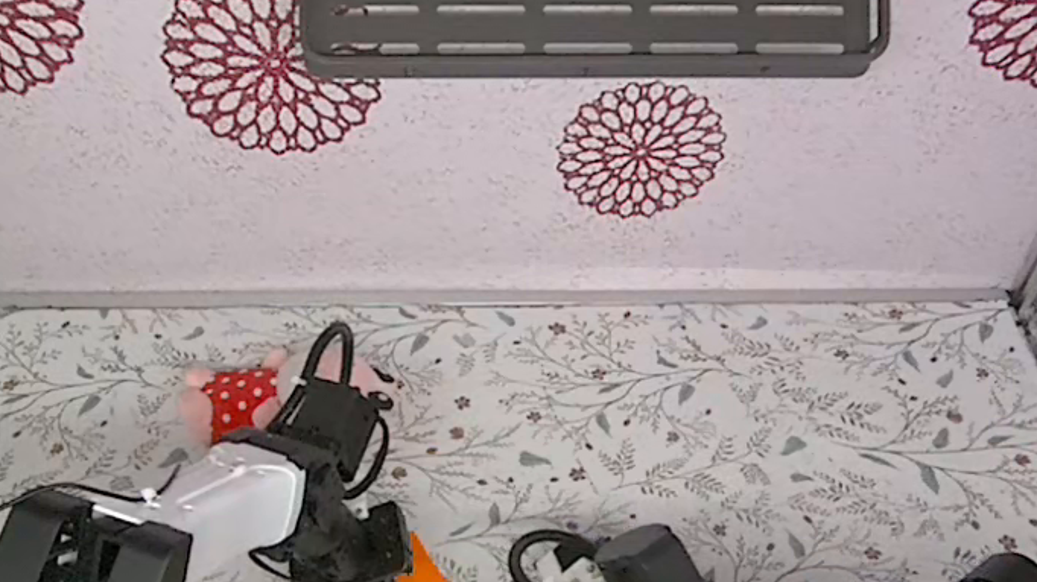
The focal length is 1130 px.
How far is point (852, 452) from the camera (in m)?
1.110
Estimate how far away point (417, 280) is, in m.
1.270
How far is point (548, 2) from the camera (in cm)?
96.0
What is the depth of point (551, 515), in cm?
106.7
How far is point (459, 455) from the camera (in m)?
1.110
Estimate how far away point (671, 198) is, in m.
1.198
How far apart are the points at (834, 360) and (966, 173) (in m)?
0.232
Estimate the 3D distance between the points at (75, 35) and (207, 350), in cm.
33.4
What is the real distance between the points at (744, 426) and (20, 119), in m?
0.775
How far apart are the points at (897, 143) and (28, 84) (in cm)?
85.6
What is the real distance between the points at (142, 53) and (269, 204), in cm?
20.3
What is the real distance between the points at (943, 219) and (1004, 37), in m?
0.222
